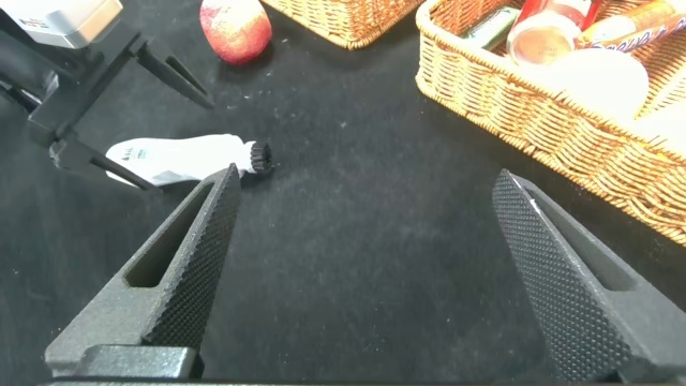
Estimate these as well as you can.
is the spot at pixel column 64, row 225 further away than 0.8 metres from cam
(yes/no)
No
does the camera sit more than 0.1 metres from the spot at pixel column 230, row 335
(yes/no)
Yes
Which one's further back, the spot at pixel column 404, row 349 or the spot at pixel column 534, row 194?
The spot at pixel column 404, row 349
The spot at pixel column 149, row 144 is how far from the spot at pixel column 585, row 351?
Around 0.340 metres
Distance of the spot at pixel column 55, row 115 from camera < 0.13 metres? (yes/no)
No
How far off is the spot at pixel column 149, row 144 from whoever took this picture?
Around 0.315 metres
